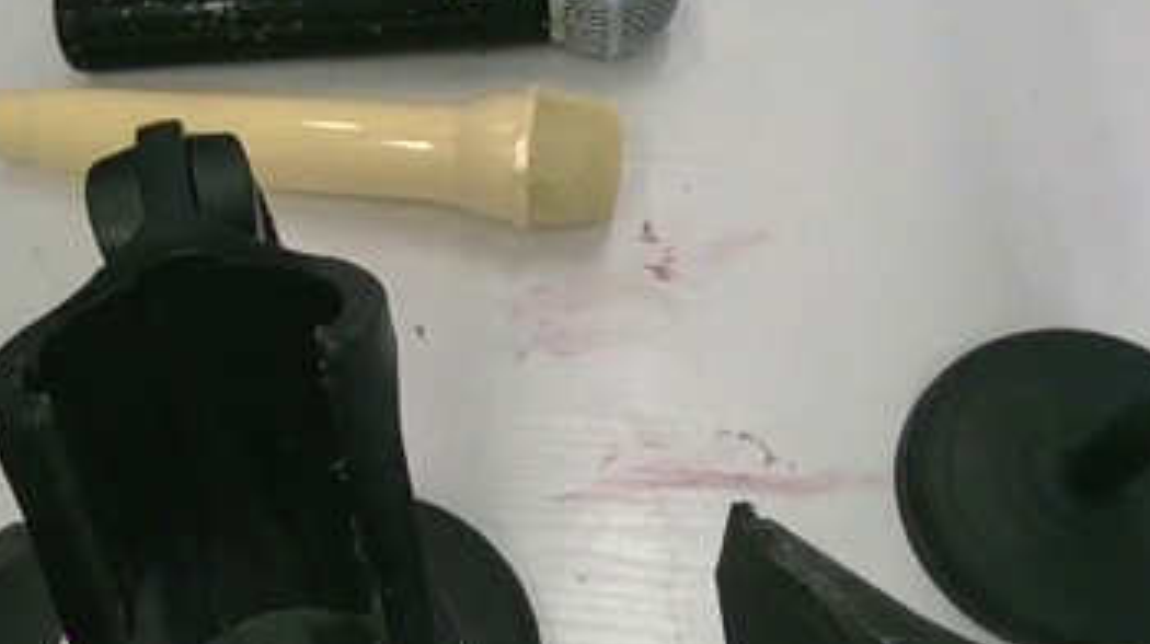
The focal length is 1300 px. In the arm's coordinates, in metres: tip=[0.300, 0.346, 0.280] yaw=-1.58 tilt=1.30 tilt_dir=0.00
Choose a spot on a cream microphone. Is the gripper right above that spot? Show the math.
Cream microphone: at (533, 156)
Going straight down, the gripper lands at: (390, 555)
Error right in the picture ≈ 0.031 m
Error up in the picture ≈ 0.203 m
Picture right, in the arm's axes = (cos(yaw), sin(yaw)) = (cos(-1.58), sin(-1.58)) = (-0.009, -1.000)
Picture up, in the arm's axes = (-sin(yaw), cos(yaw)) = (1.000, -0.009)
Move = error right · picture right + error up · picture up = 0.031 · (-0.009, -1.000) + 0.203 · (1.000, -0.009) = (0.203, -0.033) m
Target = tip + move = (0.300, 0.346) + (0.203, -0.033) = (0.503, 0.313) m
Length of the move = √(0.203² + (-0.033)²) = 0.206 m
Lined up (within 0.02 m)? 0.206 ≥ 0.02, so no
